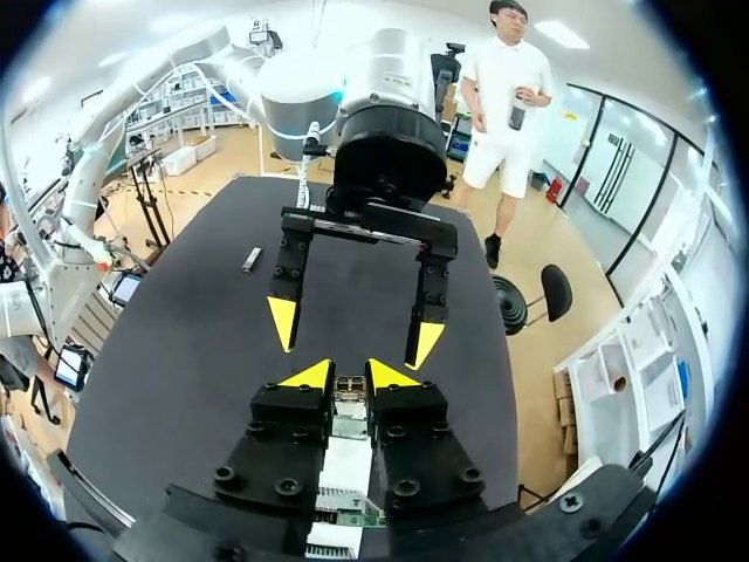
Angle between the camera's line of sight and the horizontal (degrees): 48
